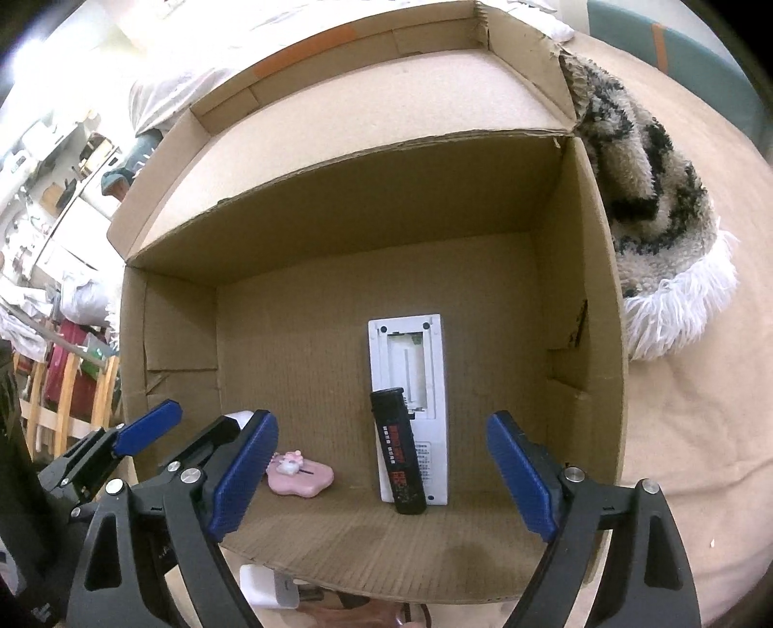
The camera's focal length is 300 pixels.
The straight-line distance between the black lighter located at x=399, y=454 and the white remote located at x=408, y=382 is 4 cm.
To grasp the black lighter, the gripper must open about 2 cm.
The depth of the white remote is 18 cm.
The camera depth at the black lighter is 16 cm.
